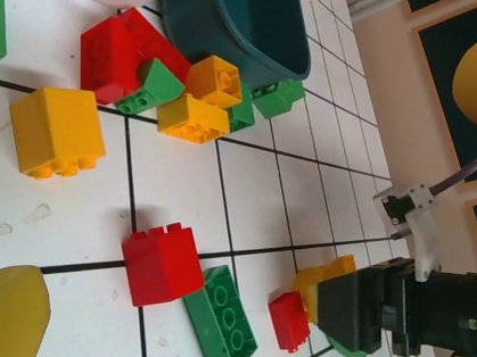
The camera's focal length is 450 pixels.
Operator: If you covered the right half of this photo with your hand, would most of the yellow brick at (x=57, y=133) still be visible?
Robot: yes
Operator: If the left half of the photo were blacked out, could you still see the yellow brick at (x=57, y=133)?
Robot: no
